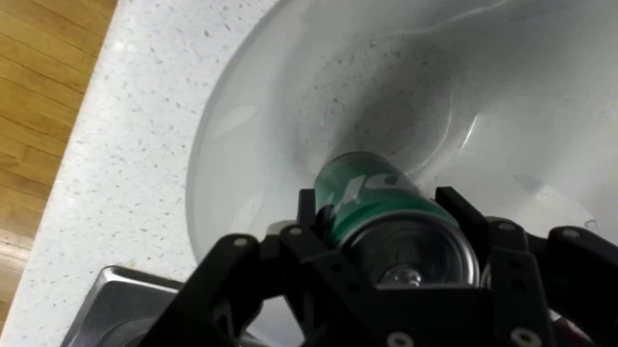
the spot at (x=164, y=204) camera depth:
21.9 centimeters
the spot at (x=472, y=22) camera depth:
18.9 centimeters
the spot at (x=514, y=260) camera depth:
9.3 centimeters
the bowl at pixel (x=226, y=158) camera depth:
20.9 centimeters
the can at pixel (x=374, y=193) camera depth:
14.0 centimeters
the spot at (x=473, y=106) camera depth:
21.2 centimeters
